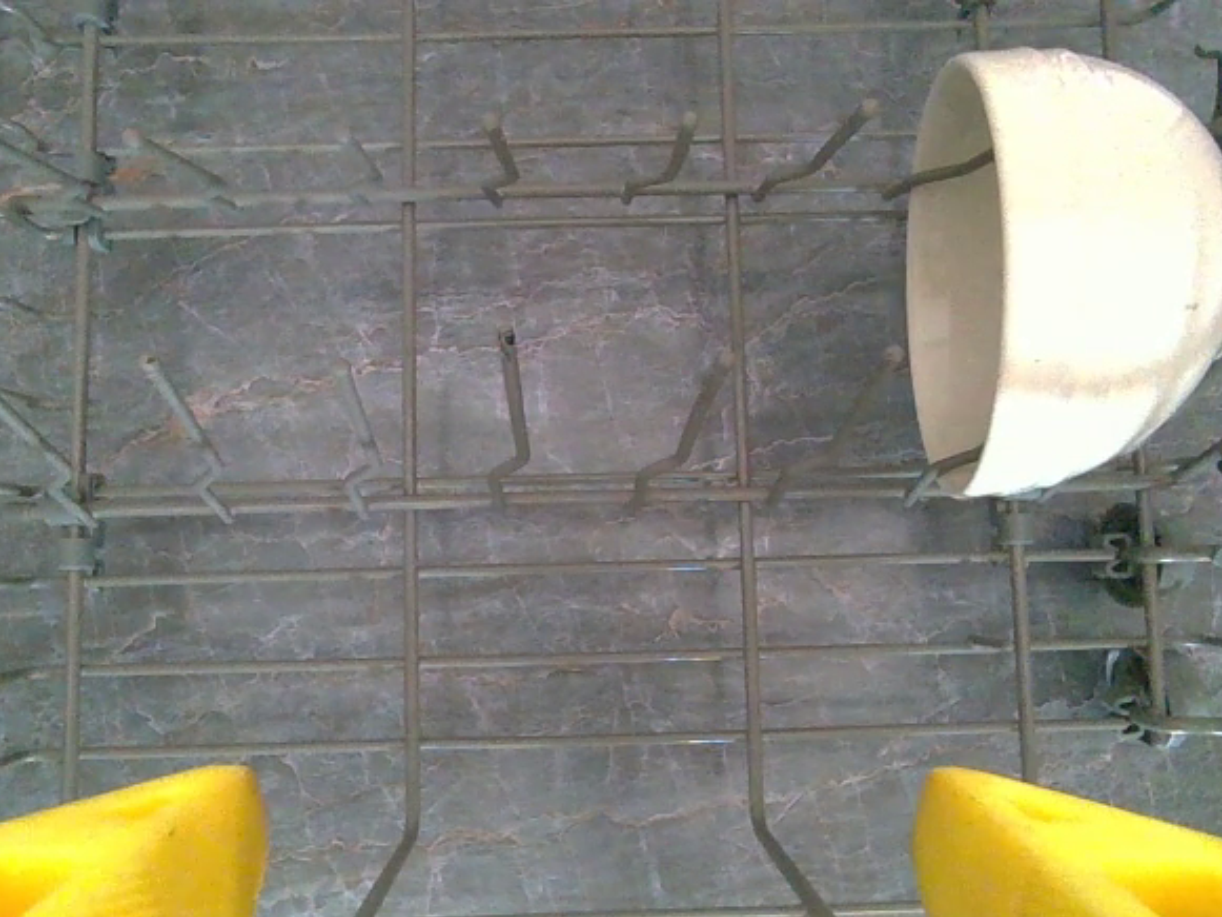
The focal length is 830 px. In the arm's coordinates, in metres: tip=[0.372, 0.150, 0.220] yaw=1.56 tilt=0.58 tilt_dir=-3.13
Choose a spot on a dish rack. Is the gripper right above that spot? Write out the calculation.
Dish rack: pixel (409, 632)
Going straight down, the gripper lands at: (600, 667)
Gap right in the image ≈ -0.063 m
Gap up in the image ≈ 0.013 m
Image right, in the arm's axes = (cos(yaw), sin(yaw)) = (cos(1.56), sin(1.56)) = (0.011, 1.000)
Image up, in the arm's axes = (-sin(yaw), cos(yaw)) = (-1.000, 0.011)
Move = gap right * image right + gap up * image up = -0.063 * (0.011, 1.000) + 0.013 * (-1.000, 0.011) = (-0.014, -0.063) m
New position = tip + move = (0.372, 0.150) + (-0.014, -0.063) = (0.358, 0.087) m
Length of the move = sqrt((-0.014)^2 + (-0.063)^2) = 0.065 m
Lined up (within 0.02 m)? 0.065 >= 0.02, so no
